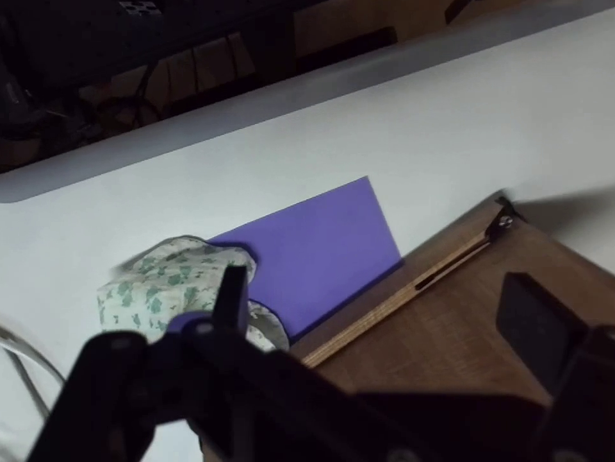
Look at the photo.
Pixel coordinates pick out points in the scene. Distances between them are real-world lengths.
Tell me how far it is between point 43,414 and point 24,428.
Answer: 3.0cm
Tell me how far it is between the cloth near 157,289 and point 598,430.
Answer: 41.0cm
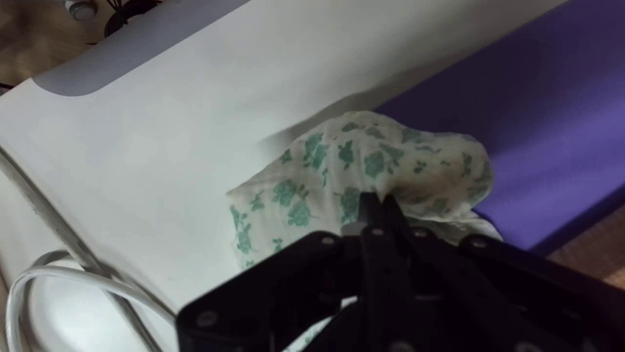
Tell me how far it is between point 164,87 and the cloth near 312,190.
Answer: 15.4cm
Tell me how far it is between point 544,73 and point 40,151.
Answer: 37.4cm
